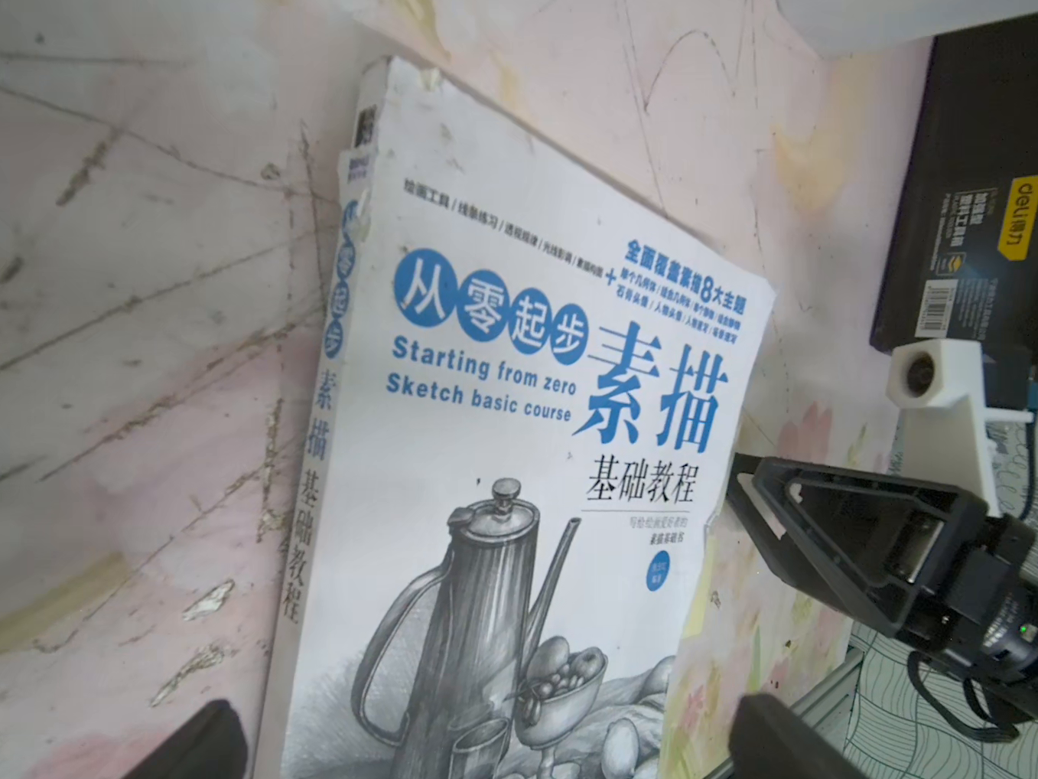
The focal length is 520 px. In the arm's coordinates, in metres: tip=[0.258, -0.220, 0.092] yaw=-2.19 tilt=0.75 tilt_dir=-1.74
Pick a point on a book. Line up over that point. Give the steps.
Book: pixel (542, 337)
Where the gripper would land: (348, 601)
Error right in the image ≈ 0.067 m
Error up in the image ≈ 0.068 m
Image right, in the arm's axes = (cos(yaw), sin(yaw)) = (cos(-2.19), sin(-2.19)) = (-0.580, -0.814)
Image up, in the arm's axes = (-sin(yaw), cos(yaw)) = (0.814, -0.580)
Move = error right × image right + error up × image up = 0.067 × (-0.580, -0.814) + 0.068 × (0.814, -0.580) = (0.016, -0.094) m
Target = tip + move = (0.258, -0.220) + (0.016, -0.094) = (0.274, -0.314) m
Length of the move = √(0.016² + (-0.094)²) = 0.095 m
Already lined up (within 0.02 m)? 0.095 ≥ 0.02, so no
